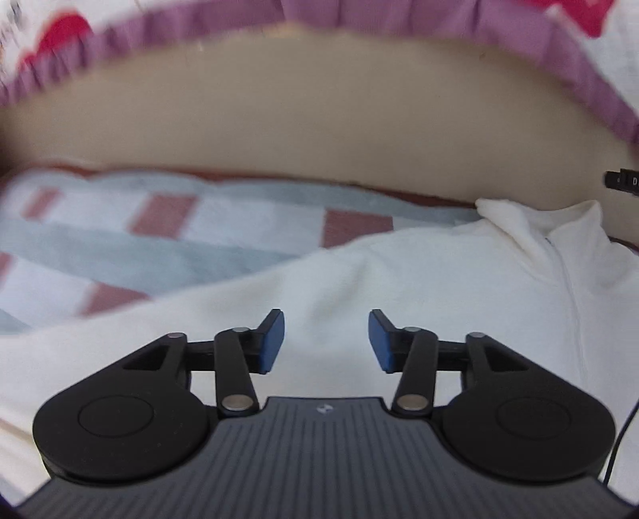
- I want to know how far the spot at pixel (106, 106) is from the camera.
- approx. 287 mm
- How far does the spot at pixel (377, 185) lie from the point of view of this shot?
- approx. 321 mm
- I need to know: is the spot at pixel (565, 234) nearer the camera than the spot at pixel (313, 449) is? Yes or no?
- no
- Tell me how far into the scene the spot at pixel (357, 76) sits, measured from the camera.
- approx. 232 mm
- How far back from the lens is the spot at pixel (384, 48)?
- approx. 204 mm
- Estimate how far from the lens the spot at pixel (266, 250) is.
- approx. 249 mm
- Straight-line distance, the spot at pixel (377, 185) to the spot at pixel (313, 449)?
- approx. 302 mm
